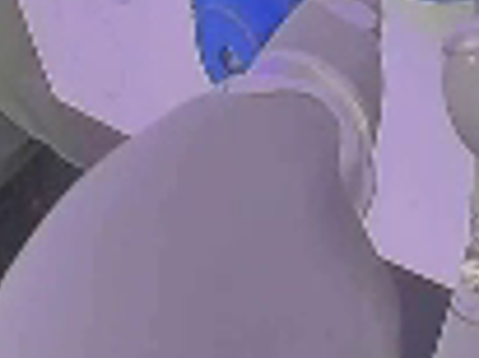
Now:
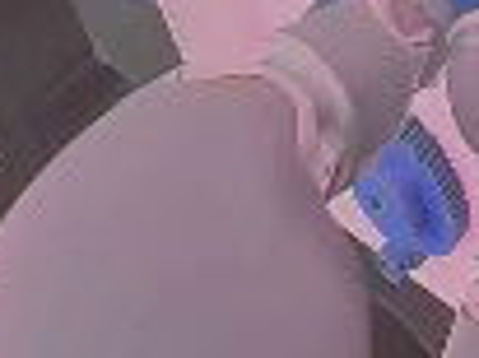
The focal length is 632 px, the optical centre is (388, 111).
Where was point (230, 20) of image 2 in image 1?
out of view
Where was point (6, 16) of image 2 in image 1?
out of view
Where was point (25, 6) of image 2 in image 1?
out of view
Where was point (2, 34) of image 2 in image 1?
out of view
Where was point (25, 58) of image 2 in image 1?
out of view
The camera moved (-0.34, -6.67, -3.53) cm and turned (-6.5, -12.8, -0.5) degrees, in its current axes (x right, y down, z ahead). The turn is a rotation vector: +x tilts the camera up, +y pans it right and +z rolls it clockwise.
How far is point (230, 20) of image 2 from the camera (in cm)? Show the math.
In image 1: out of view, so can't triangulate
Depth by eye ≈ 28.5 cm
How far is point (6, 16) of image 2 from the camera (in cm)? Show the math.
In image 1: out of view, so can't triangulate
Depth by eye ≈ 111.5 cm
